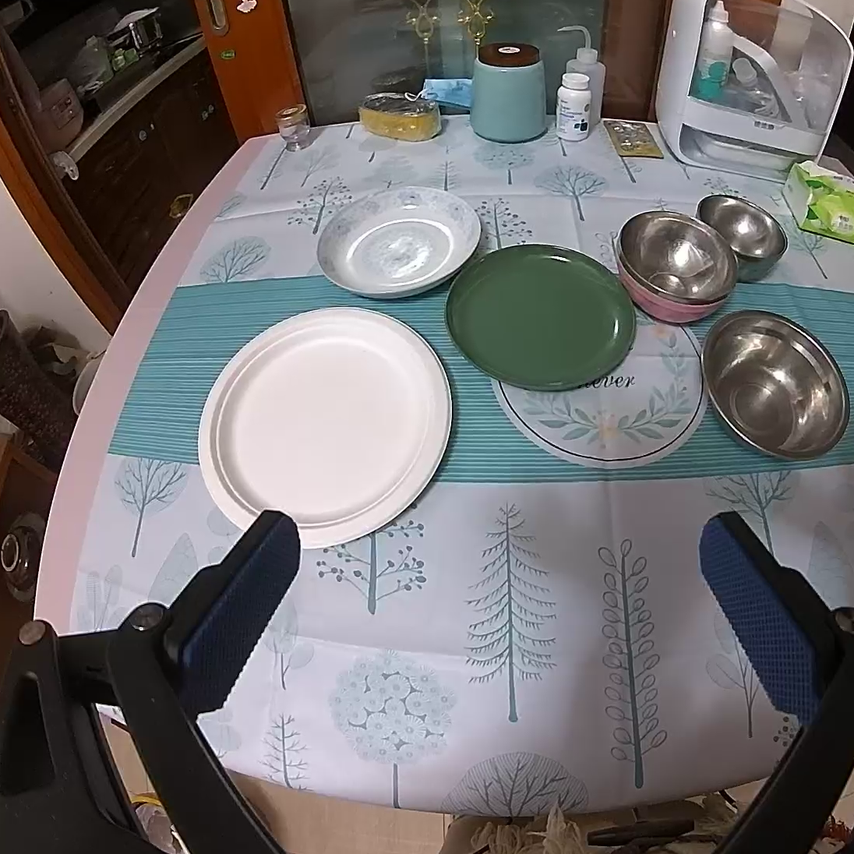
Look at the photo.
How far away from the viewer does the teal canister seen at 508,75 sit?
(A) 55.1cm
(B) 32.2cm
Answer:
A
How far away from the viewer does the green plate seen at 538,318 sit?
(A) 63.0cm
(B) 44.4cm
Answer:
B
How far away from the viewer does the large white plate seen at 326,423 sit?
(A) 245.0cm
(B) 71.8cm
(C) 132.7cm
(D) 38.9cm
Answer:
D
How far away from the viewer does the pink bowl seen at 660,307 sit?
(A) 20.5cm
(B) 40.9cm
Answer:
B
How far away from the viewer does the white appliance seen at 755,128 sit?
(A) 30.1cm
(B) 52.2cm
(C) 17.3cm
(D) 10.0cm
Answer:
B
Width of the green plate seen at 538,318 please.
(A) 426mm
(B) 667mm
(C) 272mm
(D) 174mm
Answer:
D
